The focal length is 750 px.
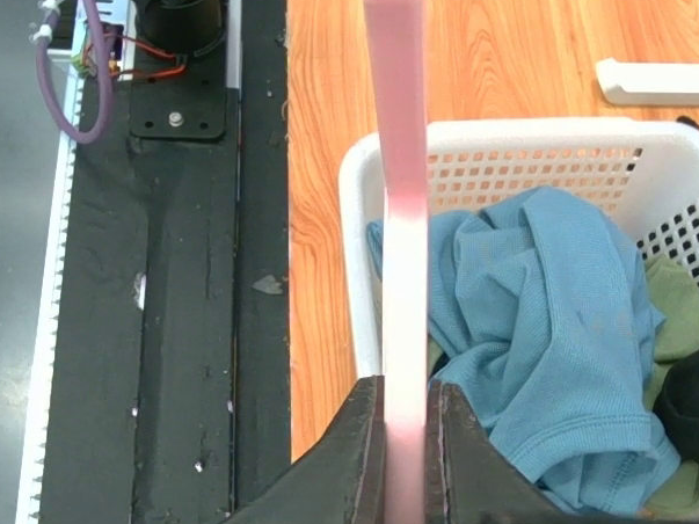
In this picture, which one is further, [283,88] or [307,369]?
[283,88]

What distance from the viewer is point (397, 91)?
98 mm

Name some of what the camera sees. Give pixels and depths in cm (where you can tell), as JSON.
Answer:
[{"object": "hanger", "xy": [394, 108]}, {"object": "basket", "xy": [507, 143], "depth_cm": 48.7}]

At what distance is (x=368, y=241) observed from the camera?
45.3 centimetres

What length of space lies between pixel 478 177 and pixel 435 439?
0.424 metres

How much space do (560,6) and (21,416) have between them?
1.817ft

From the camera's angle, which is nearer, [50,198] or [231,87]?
[50,198]

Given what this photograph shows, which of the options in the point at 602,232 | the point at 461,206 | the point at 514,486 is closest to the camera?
the point at 514,486

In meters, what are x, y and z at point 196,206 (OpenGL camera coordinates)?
(-0.111, 0.040, -0.564)

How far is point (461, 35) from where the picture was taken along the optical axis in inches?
25.79

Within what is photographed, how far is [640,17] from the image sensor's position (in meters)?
0.681

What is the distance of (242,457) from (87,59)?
332mm

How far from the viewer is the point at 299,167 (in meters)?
0.588

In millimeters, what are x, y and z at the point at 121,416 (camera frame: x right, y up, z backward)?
(-148, -102, -493)

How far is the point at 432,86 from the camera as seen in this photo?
2.066 ft

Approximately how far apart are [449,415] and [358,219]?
13.38 inches

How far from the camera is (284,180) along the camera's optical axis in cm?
58.9

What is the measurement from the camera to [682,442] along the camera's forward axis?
409mm
